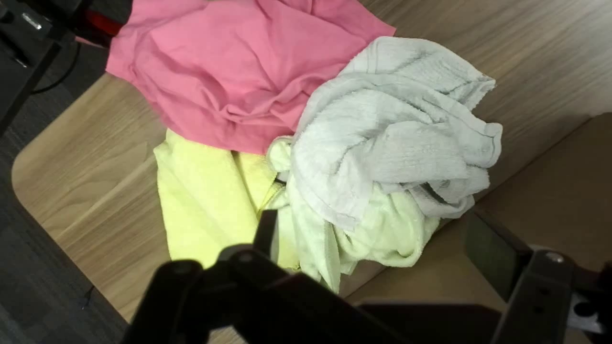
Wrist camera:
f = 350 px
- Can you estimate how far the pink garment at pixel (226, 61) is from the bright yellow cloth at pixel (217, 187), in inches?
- About 5.2 in.
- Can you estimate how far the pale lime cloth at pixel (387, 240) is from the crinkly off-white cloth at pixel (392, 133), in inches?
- About 4.6 in.
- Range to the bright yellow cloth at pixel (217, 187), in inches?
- 14.8 in.
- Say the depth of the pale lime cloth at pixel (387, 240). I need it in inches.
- 14.6 in or so.
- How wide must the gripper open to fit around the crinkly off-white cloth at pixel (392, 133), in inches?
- Close to 8.0 in.
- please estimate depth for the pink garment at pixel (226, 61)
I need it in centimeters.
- 36.1 cm or so.
